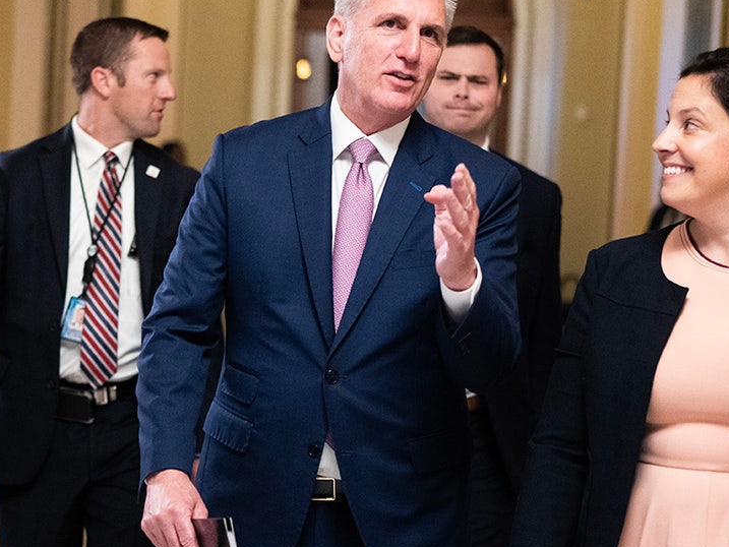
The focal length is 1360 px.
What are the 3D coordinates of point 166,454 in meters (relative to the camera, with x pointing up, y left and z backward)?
(-0.32, 0.35, -2.45)

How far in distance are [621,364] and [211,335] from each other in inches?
31.1

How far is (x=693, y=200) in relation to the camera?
242cm

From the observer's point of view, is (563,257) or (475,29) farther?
(563,257)

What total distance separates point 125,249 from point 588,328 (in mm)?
1711

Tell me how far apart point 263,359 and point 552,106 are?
38.3 ft

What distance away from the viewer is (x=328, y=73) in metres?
14.3

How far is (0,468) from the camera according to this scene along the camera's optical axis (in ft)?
12.2

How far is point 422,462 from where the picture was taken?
255 cm

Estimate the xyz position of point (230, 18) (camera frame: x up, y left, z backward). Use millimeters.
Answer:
(2639, 1388, -14135)

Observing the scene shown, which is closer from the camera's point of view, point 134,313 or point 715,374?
point 715,374

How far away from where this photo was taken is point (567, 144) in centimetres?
1387

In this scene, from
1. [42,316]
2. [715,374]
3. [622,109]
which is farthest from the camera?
[622,109]

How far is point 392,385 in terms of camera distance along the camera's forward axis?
252cm

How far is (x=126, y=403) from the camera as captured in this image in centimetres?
376

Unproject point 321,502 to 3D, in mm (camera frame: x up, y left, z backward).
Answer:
(-432, 80, -2574)

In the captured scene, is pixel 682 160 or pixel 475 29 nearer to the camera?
pixel 682 160

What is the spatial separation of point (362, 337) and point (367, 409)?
0.13 metres

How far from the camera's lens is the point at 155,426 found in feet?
8.14

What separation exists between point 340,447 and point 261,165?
0.56 metres

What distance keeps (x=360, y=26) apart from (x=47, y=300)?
157 cm

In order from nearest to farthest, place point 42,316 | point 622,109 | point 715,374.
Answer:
point 715,374 → point 42,316 → point 622,109

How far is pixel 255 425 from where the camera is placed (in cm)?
255
